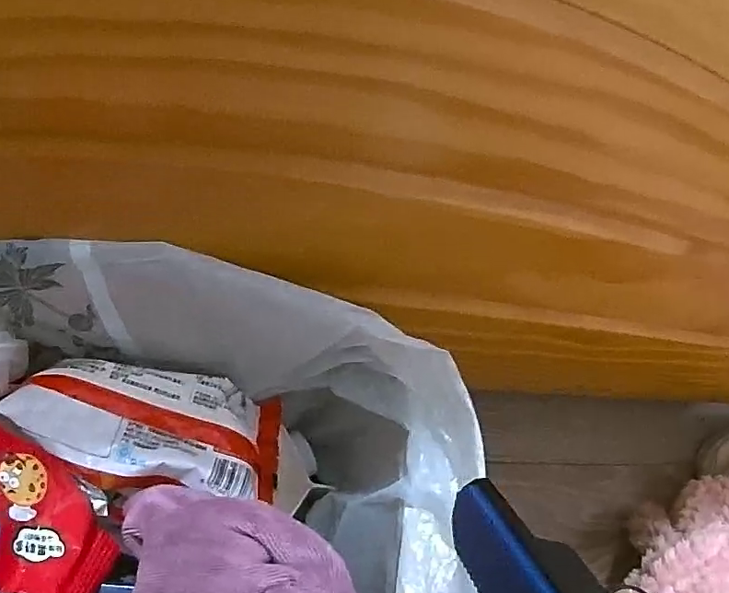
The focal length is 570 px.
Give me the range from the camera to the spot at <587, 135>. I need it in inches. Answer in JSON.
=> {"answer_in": 6.6}
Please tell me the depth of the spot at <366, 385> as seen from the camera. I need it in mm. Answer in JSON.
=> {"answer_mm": 241}
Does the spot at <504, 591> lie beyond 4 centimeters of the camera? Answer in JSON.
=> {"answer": true}
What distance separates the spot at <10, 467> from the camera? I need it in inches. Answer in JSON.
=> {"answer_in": 7.5}
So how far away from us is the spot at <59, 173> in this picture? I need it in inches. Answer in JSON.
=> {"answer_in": 6.6}
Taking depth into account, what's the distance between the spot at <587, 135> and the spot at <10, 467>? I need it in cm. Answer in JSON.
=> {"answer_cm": 24.9}
